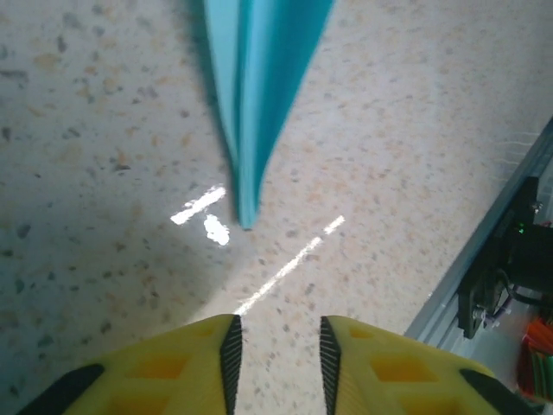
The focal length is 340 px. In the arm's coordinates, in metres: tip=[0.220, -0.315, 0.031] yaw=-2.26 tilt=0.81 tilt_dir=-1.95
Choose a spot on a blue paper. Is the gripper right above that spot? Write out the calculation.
Blue paper: pixel (263, 41)
Spot straight below the gripper: (231, 299)
Offset right in the picture ≈ 0.010 m
Offset up in the picture ≈ 0.079 m
Picture right, in the arm's axes = (cos(yaw), sin(yaw)) = (cos(-2.26), sin(-2.26)) = (-0.636, -0.772)
Picture up, in the arm's axes = (-sin(yaw), cos(yaw)) = (0.772, -0.636)
Move = offset right · picture right + offset up · picture up = 0.010 · (-0.636, -0.772) + 0.079 · (0.772, -0.636) = (0.055, -0.058) m
Goal = tip + move = (0.220, -0.315) + (0.055, -0.058) = (0.275, -0.373) m
Distance to move = √(0.055² + (-0.058)²) = 0.080 m
Lined up (within 0.02 m)? 0.080 ≥ 0.02, so no
